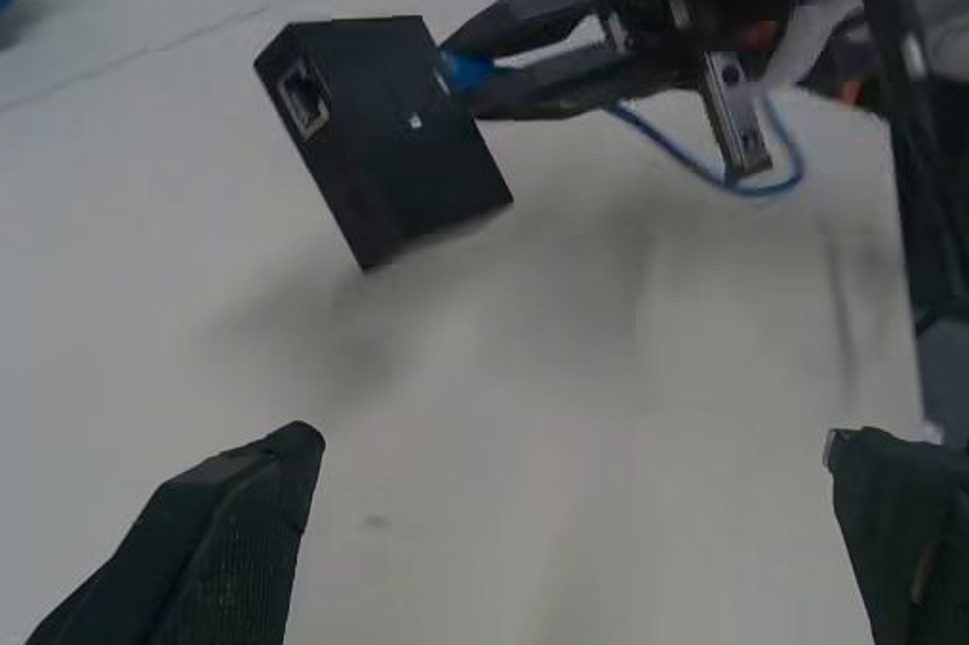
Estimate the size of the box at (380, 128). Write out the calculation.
Actual size ≈ 5.8 cm
Edge pixels: (327, 21), (433, 233)
Size in the image = √((433 - 327)² + (233 - 21)²) = 237 px
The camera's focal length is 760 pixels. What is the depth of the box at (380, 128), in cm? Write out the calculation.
Distance from the camera = focal length · actual size / size in the image = 760 · 5.8 / 237 = 18.6 cm
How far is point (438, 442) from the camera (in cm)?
21.9
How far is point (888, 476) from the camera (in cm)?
8.6
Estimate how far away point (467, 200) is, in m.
0.206
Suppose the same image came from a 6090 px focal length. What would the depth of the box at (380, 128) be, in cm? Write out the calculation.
Distance from the camera = focal length · actual size / size in the image = 6090 · 5.8 / 237 = 149.0 cm
